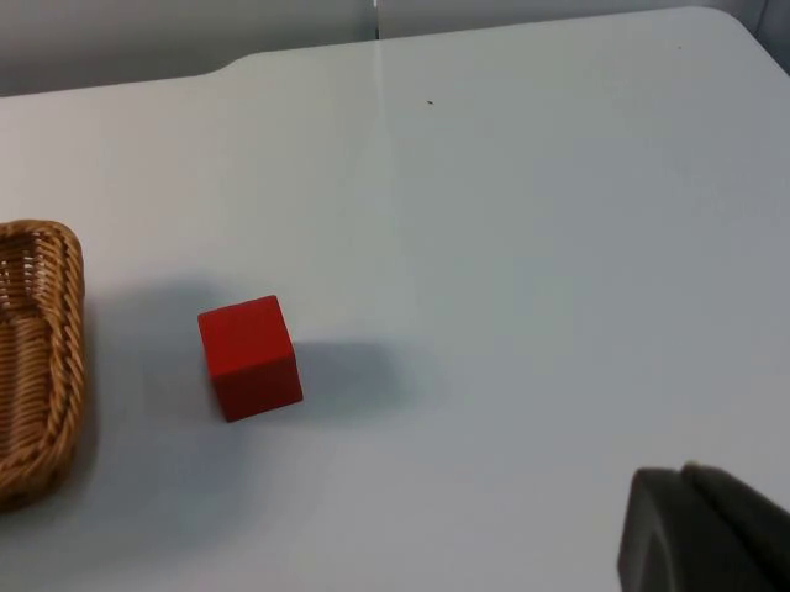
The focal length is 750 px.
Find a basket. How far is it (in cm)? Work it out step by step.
Pixel: (37, 358)
Endpoints: (43, 221), (43, 495)
Size in pixels = 495 - 221 = 274 px
Real size ≈ 17.5 cm
Depth = focal length * real size / size in pixels = 750 * 17.5 / 274 = 47.9 cm
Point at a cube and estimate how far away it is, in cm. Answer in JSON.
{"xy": [249, 355], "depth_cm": 43.2}
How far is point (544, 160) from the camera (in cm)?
62.1
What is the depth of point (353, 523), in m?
0.416
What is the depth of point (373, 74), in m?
0.717
